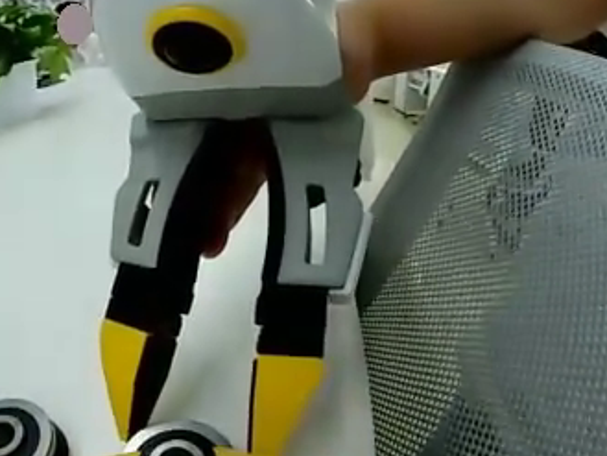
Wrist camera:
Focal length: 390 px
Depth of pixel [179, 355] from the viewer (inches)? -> That's 6.9 in.
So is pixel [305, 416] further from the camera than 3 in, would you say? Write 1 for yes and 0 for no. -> 1
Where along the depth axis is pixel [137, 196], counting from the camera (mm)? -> Maybe 141 mm.
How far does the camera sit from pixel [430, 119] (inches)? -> About 10.3 in.
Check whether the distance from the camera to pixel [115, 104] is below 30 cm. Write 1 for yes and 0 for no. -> 0
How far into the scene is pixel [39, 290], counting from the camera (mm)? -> Approximately 198 mm.
